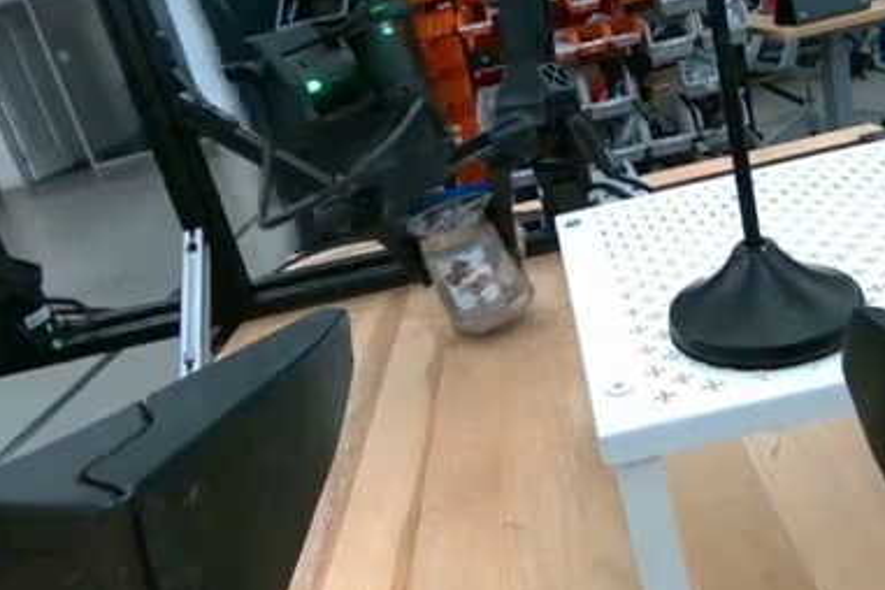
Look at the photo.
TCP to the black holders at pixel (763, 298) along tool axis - 0.134 meters
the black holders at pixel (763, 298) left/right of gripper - right
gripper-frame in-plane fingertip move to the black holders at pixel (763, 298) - right: 0.070 meters; down: 0.063 meters
